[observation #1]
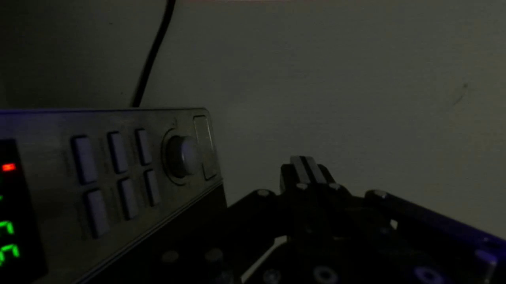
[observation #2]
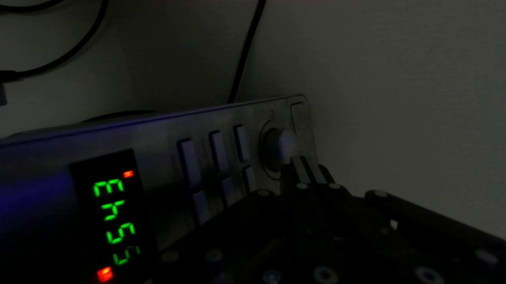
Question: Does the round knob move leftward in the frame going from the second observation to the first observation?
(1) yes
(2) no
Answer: 1

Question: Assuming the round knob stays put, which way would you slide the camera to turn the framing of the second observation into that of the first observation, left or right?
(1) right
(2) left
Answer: 1

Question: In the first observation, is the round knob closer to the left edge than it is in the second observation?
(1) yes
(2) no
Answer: 1

